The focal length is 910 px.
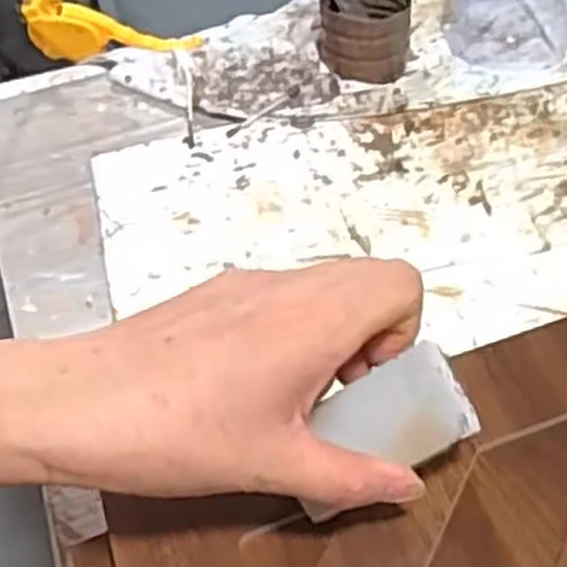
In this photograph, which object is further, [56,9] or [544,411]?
[56,9]

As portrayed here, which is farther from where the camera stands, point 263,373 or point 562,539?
point 562,539

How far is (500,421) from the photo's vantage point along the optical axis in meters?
0.355

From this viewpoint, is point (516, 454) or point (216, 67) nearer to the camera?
point (516, 454)

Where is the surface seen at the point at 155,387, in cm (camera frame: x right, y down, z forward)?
(-3.8, 3.1, 27.8)

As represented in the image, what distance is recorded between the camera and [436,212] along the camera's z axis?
56.7cm

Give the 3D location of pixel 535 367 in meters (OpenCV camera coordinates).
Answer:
(0.104, 0.034, 0.367)

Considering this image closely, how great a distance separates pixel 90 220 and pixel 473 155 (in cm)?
25.5

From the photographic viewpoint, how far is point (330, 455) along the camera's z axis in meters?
0.297

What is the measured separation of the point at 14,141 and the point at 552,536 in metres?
0.477

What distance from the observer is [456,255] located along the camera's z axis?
544mm

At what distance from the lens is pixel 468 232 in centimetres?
55.5

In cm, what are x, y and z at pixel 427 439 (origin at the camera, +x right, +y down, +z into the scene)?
(4.9, 5.3, 30.5)

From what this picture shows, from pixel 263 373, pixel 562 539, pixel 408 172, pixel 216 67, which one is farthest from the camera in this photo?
pixel 216 67

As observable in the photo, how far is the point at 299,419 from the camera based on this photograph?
29.5 centimetres

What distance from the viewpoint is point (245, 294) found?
0.974ft

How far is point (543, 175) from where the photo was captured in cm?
58.0

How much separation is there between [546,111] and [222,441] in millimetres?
428

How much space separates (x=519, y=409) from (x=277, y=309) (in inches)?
4.88

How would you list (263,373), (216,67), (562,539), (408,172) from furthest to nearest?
1. (216,67)
2. (408,172)
3. (562,539)
4. (263,373)

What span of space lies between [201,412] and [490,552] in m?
0.127

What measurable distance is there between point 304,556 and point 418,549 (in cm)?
4.1

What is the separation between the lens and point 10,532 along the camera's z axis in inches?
57.06
